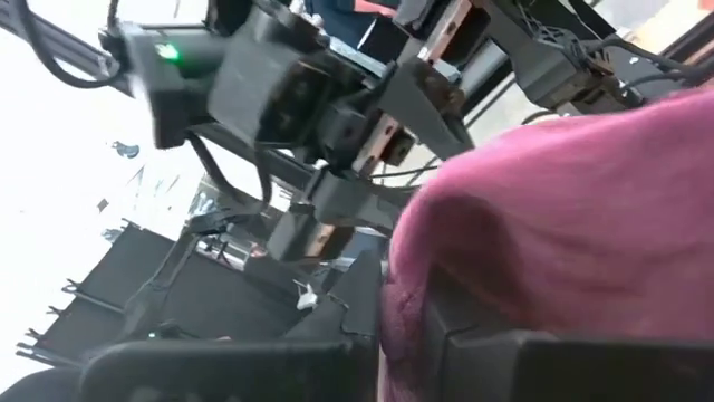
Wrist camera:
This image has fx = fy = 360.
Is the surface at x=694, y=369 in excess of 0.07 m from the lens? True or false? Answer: false
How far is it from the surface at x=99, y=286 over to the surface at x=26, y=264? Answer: About 1.10 m apart.
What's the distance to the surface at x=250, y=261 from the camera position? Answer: It's 2.51 m away.
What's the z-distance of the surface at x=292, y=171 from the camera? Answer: I'd say 0.62 m.
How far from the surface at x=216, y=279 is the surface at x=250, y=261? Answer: My estimate is 0.25 m.
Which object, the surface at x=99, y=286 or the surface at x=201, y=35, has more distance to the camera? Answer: That would be the surface at x=99, y=286.
